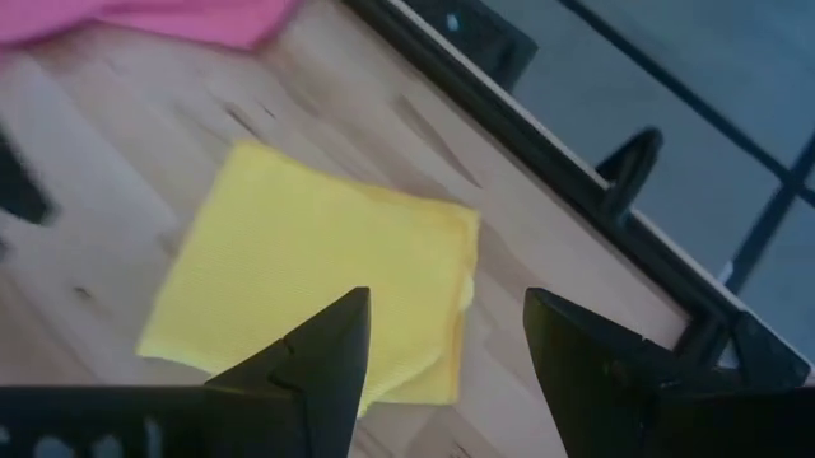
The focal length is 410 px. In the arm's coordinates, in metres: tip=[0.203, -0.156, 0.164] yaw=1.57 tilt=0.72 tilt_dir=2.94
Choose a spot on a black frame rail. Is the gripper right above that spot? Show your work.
Black frame rail: at (544, 143)
Where the gripper would land: (382, 348)
Error right in the image ≈ 0.127 m
Error up in the image ≈ 0.161 m
Image right, in the arm's axes = (cos(yaw), sin(yaw)) = (cos(1.57), sin(1.57)) = (0.001, 1.000)
Image up, in the arm's axes = (-sin(yaw), cos(yaw)) = (-1.000, 0.001)
Move = error right × image right + error up × image up = 0.127 × (0.001, 1.000) + 0.161 × (-1.000, 0.001) = (-0.161, 0.127) m
Goal = tip + move = (0.203, -0.156) + (-0.161, 0.127) = (0.042, -0.029) m
Distance to move = √((-0.161)² + 0.127²) = 0.205 m
Lined up (within 0.02 m)? 0.205 ≥ 0.02, so no
